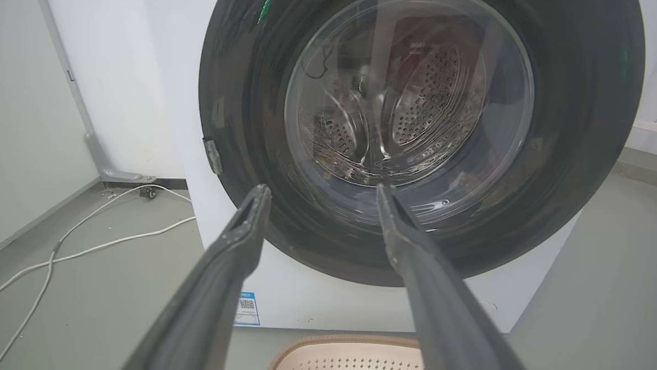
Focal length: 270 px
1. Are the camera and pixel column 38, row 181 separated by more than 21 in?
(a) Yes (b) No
a
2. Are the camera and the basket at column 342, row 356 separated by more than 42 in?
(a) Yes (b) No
b
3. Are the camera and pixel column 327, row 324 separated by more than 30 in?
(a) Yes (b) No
b
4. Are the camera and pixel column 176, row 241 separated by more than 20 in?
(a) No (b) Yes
b
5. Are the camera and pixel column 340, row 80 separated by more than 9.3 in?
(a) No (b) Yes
b
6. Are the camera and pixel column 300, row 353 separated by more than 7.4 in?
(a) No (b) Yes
b
